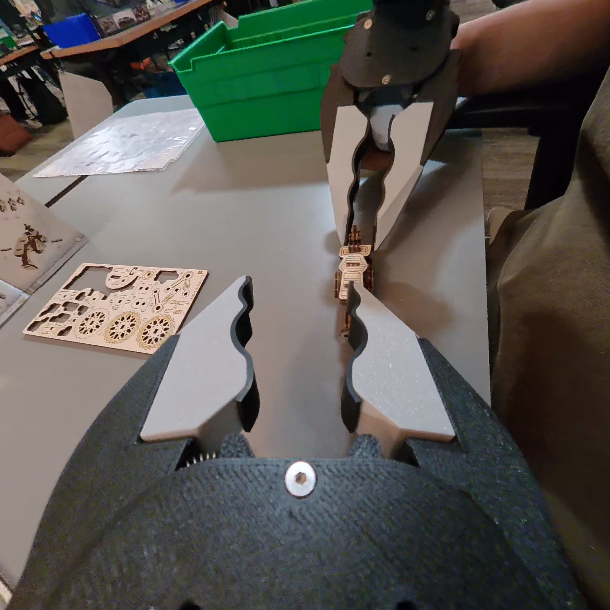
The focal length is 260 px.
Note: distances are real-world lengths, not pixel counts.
The distance separating the spot at (565,287) and the spot at (312,603) is roughly 17.5 cm.
The spot at (417,175) and the spot at (187,456) differ in depth, and the closer of them is the spot at (187,456).
The spot at (373,166) sits 25.0 cm from the camera.
Measured from the camera, the spot at (312,603) is 3.7 cm away.
